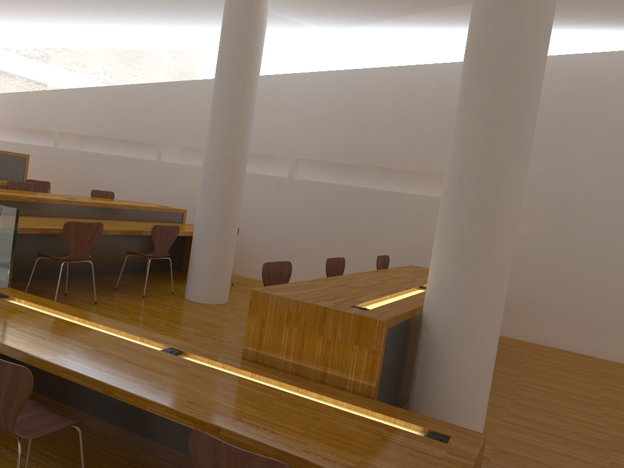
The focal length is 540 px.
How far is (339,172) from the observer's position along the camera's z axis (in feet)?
22.5

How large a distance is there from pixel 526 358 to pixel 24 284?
4.59 meters

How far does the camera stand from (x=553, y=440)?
9.84 feet

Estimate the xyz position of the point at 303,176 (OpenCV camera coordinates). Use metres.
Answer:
(-0.12, -0.76, 7.10)

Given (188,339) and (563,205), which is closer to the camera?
(188,339)

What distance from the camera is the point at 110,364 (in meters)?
2.50

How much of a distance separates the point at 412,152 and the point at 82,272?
384 centimetres

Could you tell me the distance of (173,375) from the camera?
249 centimetres

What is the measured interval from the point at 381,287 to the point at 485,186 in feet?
3.74

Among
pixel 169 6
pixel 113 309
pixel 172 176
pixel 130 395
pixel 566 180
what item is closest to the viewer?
pixel 130 395

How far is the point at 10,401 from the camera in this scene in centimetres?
212

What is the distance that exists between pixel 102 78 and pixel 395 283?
6618mm

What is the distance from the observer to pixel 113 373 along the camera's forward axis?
240 centimetres

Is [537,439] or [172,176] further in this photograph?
[172,176]

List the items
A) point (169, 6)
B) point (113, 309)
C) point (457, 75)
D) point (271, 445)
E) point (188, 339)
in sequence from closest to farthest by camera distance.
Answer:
point (271, 445) → point (188, 339) → point (113, 309) → point (457, 75) → point (169, 6)

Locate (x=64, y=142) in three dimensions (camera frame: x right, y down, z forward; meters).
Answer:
(-4.08, -1.51, 8.90)

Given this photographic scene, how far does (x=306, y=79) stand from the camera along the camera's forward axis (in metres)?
6.85

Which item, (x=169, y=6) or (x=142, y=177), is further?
(x=142, y=177)

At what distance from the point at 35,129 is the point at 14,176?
1608 mm

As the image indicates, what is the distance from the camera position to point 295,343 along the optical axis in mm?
2763

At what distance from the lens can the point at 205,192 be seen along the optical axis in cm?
517

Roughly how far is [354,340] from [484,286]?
75cm

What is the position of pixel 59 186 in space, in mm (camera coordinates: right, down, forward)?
(-4096, -766, 8763)
